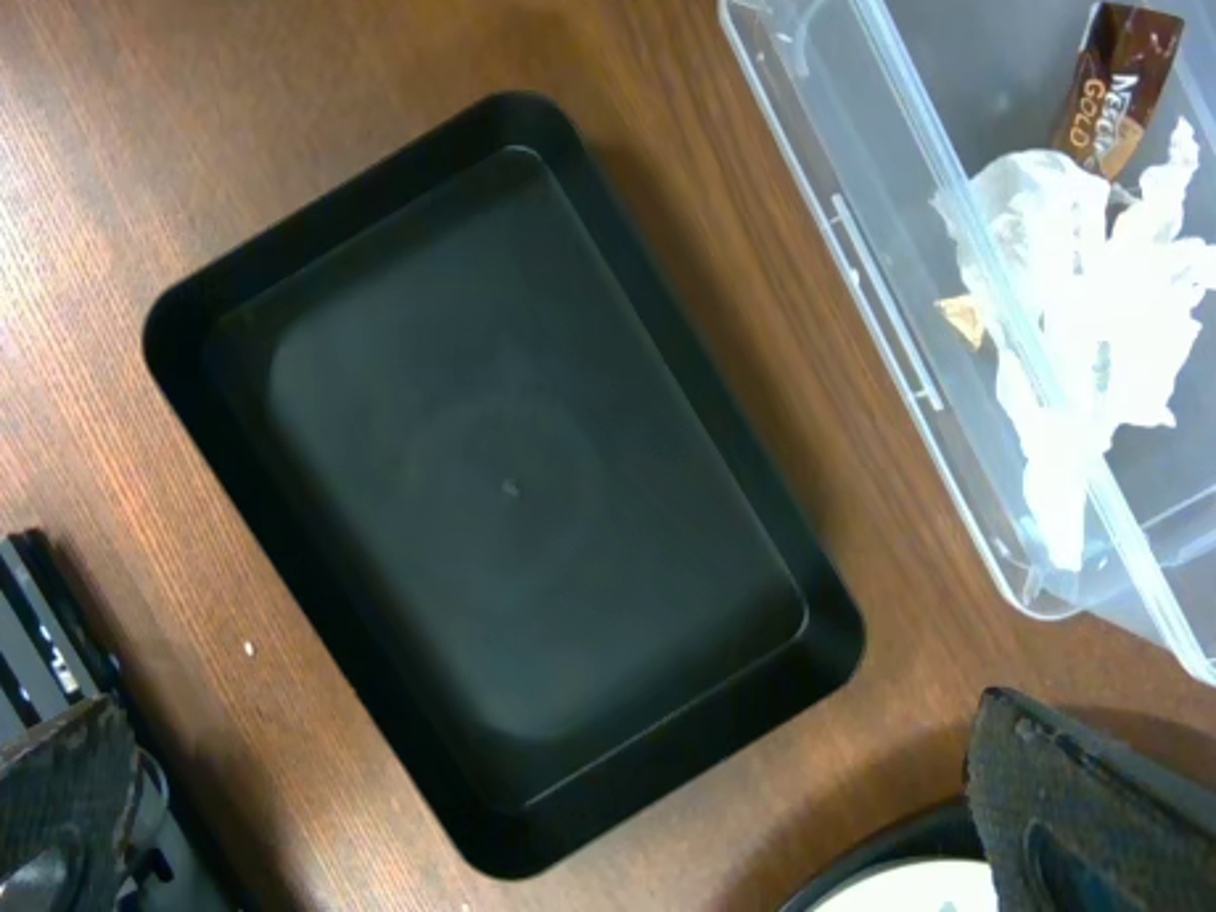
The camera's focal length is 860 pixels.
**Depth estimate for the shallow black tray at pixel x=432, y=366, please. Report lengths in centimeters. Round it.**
~37 cm

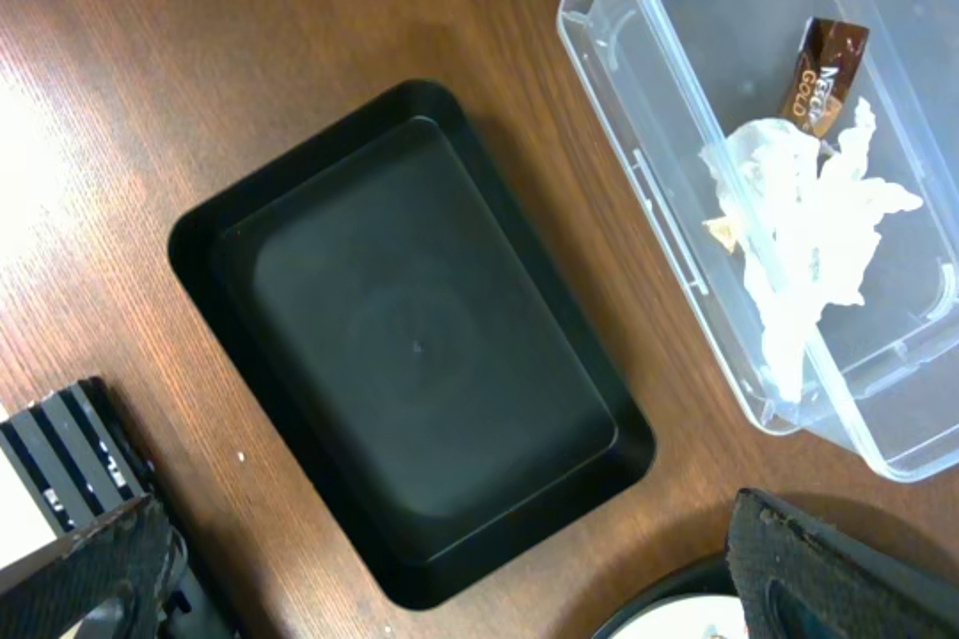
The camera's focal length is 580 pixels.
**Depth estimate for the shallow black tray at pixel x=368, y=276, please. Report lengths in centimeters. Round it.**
~36 cm

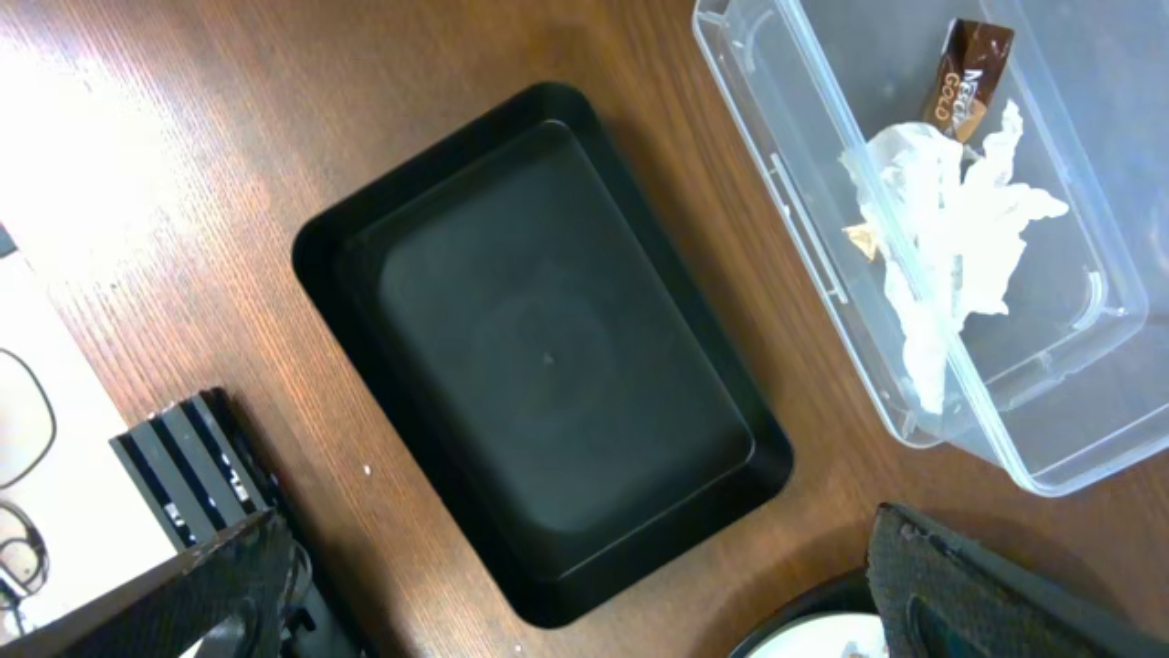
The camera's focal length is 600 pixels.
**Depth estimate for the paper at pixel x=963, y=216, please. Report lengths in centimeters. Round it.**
~34 cm

